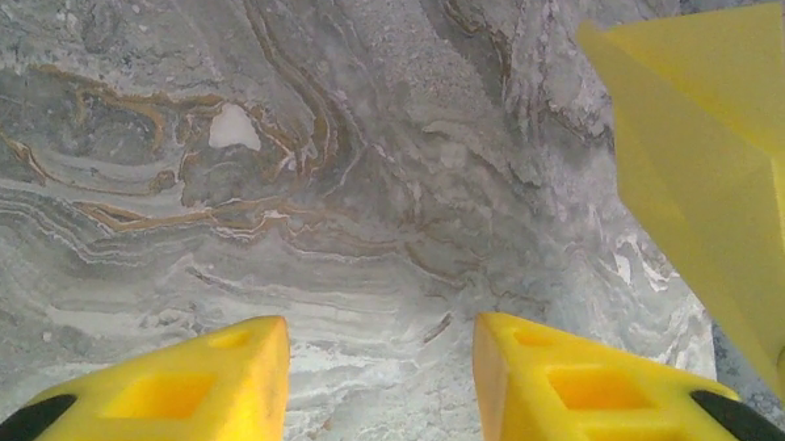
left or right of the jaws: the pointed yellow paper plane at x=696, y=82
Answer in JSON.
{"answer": "right"}
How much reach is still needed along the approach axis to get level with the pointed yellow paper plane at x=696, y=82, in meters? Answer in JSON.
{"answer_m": 0.151}
